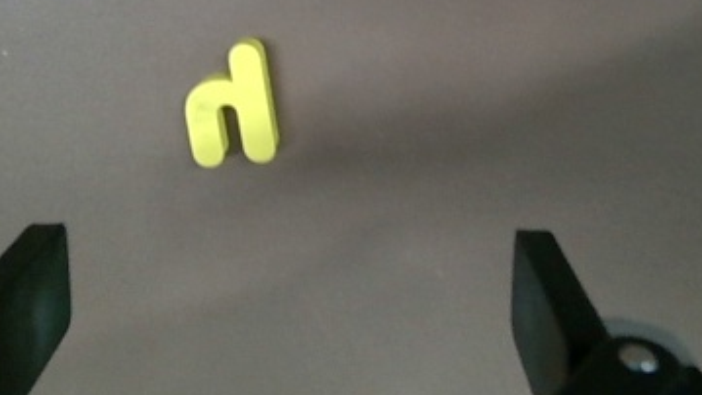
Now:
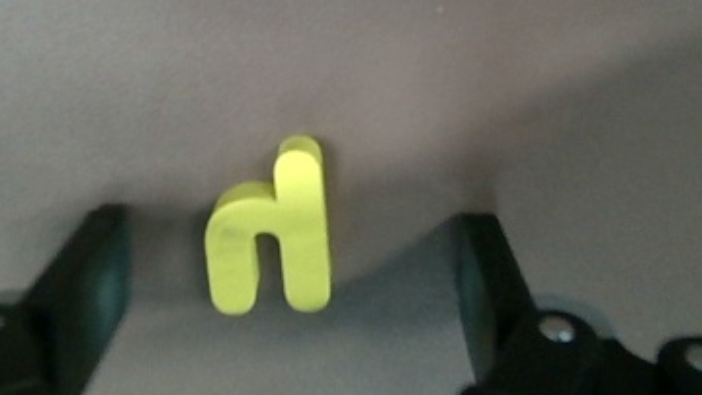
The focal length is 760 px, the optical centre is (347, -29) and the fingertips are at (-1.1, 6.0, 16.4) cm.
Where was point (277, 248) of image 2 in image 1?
[236, 116]
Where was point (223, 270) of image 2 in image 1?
[200, 134]
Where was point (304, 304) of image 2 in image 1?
[257, 156]
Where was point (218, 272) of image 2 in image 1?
[196, 136]
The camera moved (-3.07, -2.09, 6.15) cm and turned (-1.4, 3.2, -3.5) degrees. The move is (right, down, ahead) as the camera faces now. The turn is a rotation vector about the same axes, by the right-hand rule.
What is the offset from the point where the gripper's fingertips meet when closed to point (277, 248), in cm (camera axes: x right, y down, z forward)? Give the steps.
Match in image 1: (236, 116)
Lens distortion: small
Corrected for the turn = (236, 116) rotated by (1.4, -3.2, 3.5) degrees = (185, 90)
Shift in y = 90 - 248 = -158 px
Pixels from centre = 90 - (-29) = 119 px
Depth = (focal length × move down - pixels from centre × move ahead) / shift = (760 × (-2.09) - 119 × 6.15) / (-158) = (-1588.4 - 731.85) / (-158) = -2320.25 / (-158) = 14.7 cm
Right of the camera = (x - centre x) × depth / focal length = (277 - 347) × 14.7 / 760 = -1.4 cm
Down from the camera = (y - centre y) × depth / focal length = (248 - (-29)) × 14.7 / 760 = 5.4 cm
Offset = (right, down, depth) - fingertips = (-1.4, 5.4, 14.7) - (-1.1, 6.0, 16.4) = (-0.3, -0.6, -1.7) cm
Between the fingers? yes
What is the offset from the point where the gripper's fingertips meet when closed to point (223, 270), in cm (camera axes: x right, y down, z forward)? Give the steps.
Match in image 1: (200, 134)
Lens distortion: small
Corrected for the turn = (200, 134) rotated by (1.4, -3.2, 3.5) degrees = (147, 106)
Shift in y = 106 - 270 = -164 px
Pixels from centre = 106 - (-29) = 135 px
Depth = (focal length × move down - pixels from centre × move ahead) / shift = (760 × (-2.09) - 135 × 6.15) / (-164) = (-1588.4 - 830.25) / (-164) = -2418.65 / (-164) = 14.7 cm
Right of the camera = (x - centre x) × depth / focal length = (223 - 347) × 14.7 / 760 = -2.4 cm
Down from the camera = (y - centre y) × depth / focal length = (270 - (-29)) × 14.7 / 760 = 5.8 cm
Offset = (right, down, depth) - fingertips = (-2.4, 5.8, 14.7) - (-1.1, 6.0, 16.4) = (-1.3, -0.2, -1.7) cm
Between the fingers? yes
